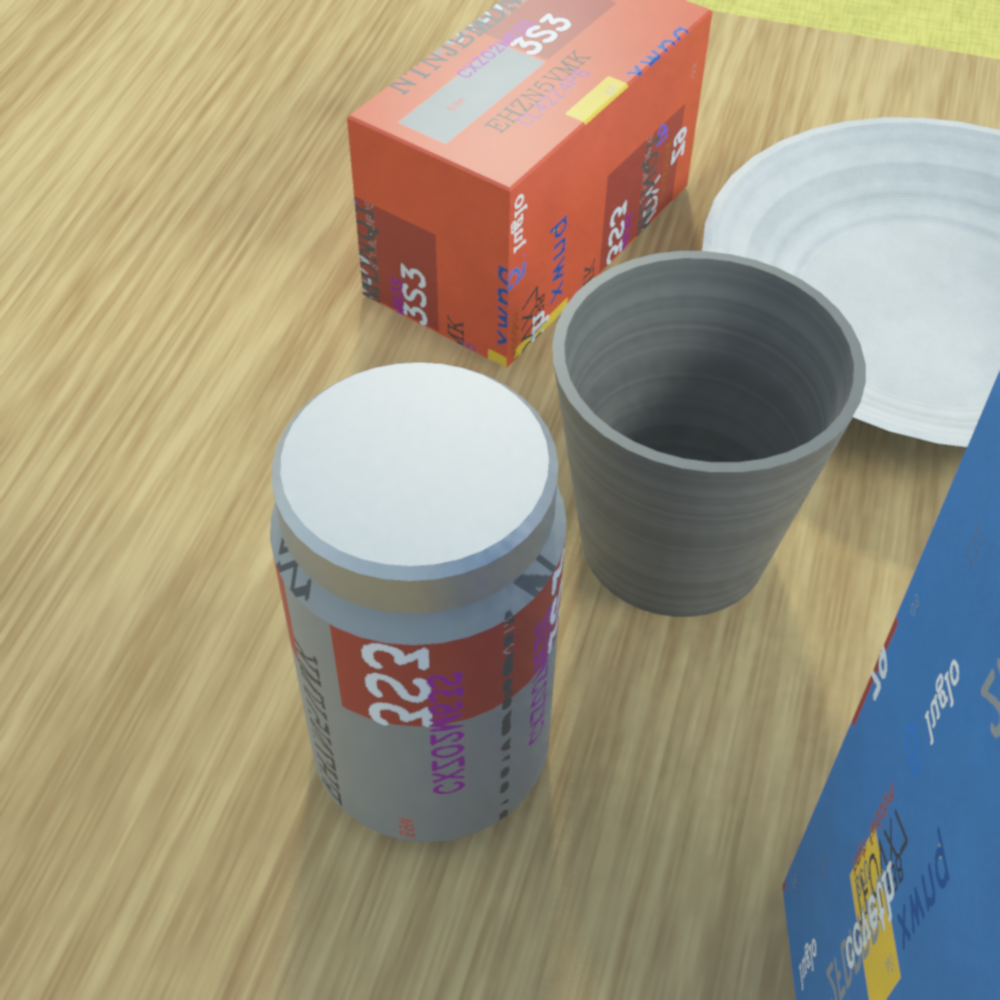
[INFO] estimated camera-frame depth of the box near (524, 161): 39.7 cm
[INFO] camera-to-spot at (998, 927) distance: 18.9 cm
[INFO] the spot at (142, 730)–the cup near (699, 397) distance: 18.2 cm
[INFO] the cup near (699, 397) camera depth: 39.5 cm
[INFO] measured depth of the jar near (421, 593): 25.6 cm
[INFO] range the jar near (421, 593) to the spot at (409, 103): 21.1 cm
